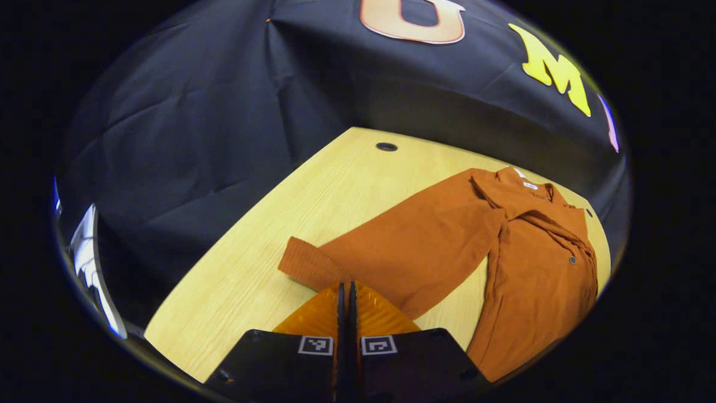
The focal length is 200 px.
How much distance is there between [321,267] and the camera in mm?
167

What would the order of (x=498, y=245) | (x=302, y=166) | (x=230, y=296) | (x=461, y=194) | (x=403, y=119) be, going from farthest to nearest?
(x=403, y=119) → (x=302, y=166) → (x=461, y=194) → (x=498, y=245) → (x=230, y=296)

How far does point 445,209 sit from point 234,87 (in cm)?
61.2

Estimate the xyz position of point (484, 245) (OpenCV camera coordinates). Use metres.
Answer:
(0.158, 0.060, 0.199)

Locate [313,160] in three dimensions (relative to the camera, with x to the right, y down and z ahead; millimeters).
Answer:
(-90, -95, 379)

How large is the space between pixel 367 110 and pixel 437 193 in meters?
0.383

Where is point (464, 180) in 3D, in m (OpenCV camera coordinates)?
(0.206, -0.048, 0.331)

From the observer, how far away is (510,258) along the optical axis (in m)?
0.176

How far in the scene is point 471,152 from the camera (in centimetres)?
50.2

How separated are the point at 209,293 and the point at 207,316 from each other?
0.030 metres

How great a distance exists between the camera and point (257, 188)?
1.918ft

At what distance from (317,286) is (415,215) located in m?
0.164

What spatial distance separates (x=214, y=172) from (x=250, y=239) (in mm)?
424

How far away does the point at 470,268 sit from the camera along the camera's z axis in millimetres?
178

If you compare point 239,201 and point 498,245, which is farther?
point 239,201

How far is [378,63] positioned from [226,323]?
63.0 cm

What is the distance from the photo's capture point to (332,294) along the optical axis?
0.392ft

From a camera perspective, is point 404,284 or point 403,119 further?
point 403,119

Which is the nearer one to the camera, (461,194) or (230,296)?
(230,296)

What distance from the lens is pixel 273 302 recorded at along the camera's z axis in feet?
0.471

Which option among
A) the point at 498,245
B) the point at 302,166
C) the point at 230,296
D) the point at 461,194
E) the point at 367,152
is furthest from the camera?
the point at 367,152

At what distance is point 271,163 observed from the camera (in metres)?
0.575

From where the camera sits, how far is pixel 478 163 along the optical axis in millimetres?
443
